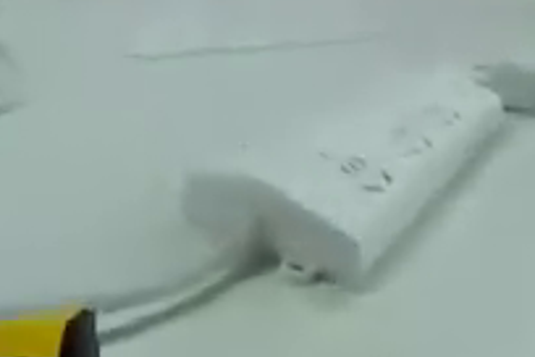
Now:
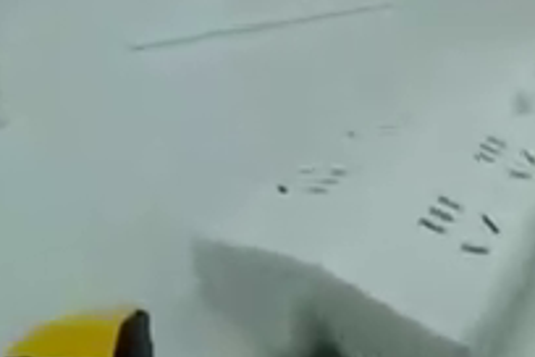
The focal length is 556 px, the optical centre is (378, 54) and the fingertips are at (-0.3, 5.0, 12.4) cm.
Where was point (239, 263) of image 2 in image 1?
[220, 186]
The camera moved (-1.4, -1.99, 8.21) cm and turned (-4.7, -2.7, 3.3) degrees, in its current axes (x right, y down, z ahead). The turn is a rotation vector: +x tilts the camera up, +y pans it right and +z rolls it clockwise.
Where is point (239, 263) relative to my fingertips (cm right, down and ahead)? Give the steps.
Match in image 1: (220, 186)
Lens distortion: noticeable, but triangulation still works here
With the camera's turn undone = (220, 186) rotated by (4.7, 2.7, -3.3) degrees = (257, 145)
Disparity in y = 145 − 263 = -118 px
Pixels from centre = 145 − 54 = 91 px
Depth = (focal length × move down − pixels from centre × move ahead) / disparity = (556 × (-1.99) − 91 × 8.21) / (-118) = (-1106.44 − 747.11) / (-118) = -1853.55 / (-118) = 15.7 cm
Right of the camera ≈ -4.2 cm
Down from the camera ≈ 6.4 cm
Offset = (right, down, depth) − fingertips = (-4.2, 6.4, 15.7) − (-0.3, 5.0, 12.4) = (-3.9, 1.4, 3.3) cm
Would closing now pinch that exact spot? no
